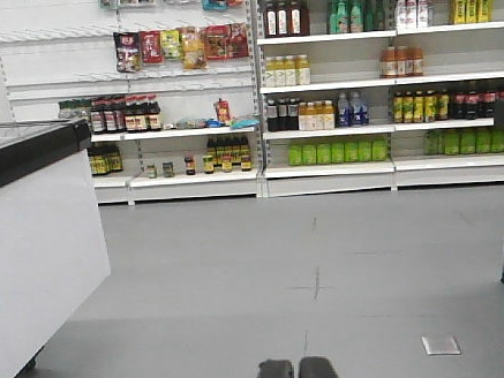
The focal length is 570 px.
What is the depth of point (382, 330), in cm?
210.9
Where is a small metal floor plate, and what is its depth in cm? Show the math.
Pixel: (436, 345)
Endpoints: (423, 345), (458, 345)
Apparent size = 458 - 423 = 35 px
Actual size ~ 11.7 cm
Distance from the camera = focal length * actual size / apparent size = 570 * 11.7 / 35 = 190.5 cm
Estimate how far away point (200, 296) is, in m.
2.49
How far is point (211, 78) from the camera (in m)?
4.09
